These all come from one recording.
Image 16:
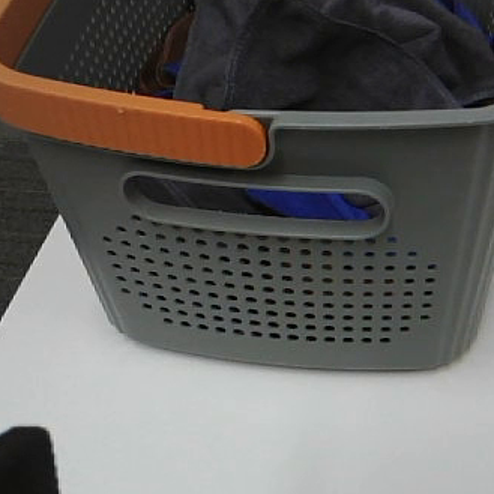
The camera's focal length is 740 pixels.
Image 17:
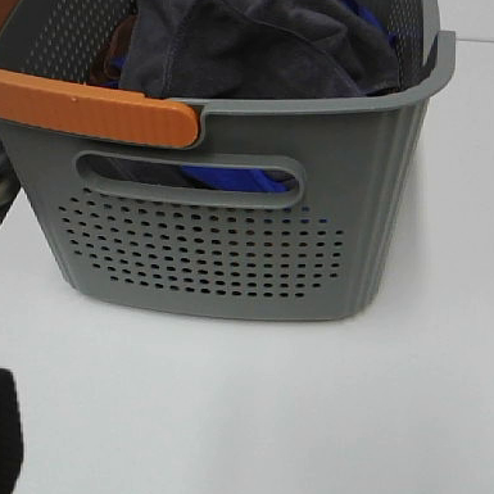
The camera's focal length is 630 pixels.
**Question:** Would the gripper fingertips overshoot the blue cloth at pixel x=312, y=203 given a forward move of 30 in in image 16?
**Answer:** Yes

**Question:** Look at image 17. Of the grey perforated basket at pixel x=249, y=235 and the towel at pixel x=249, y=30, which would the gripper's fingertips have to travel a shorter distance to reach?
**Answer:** The grey perforated basket

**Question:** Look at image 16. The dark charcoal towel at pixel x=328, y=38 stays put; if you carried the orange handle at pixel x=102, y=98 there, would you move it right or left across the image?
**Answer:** Right

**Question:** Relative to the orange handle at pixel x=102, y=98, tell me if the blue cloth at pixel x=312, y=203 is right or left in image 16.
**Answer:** Right

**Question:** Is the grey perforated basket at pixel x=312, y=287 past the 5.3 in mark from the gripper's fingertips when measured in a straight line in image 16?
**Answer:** Yes

